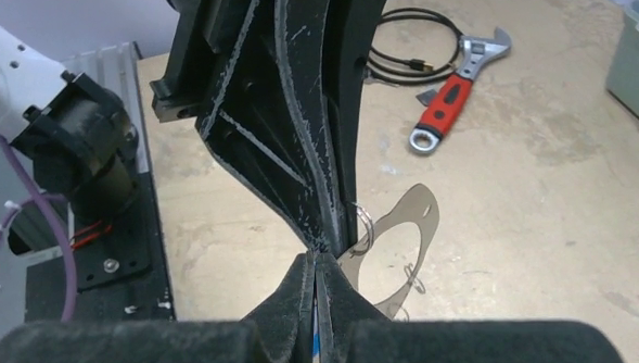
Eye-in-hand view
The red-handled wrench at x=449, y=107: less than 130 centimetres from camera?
yes
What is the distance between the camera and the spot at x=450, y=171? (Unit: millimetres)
around 514 millimetres
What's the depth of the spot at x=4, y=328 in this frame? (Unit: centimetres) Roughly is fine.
around 43 centimetres
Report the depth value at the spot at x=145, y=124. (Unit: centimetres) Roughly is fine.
around 59 centimetres
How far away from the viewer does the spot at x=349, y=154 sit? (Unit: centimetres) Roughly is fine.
around 19 centimetres
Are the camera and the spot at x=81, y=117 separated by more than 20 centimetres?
yes
